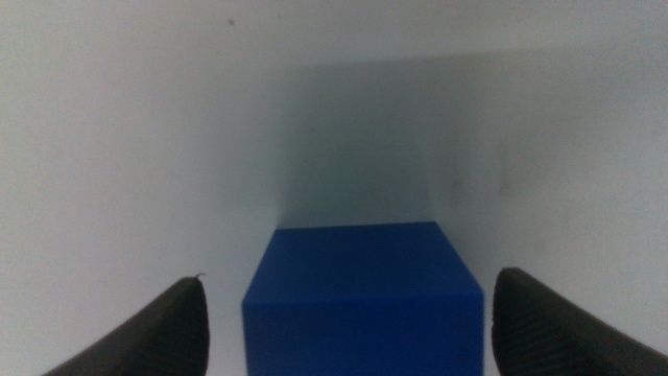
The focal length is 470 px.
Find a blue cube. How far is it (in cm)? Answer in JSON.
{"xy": [362, 301], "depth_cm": 10.6}
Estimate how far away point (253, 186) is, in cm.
14.6
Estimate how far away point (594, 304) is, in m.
0.153
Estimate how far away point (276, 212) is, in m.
0.147
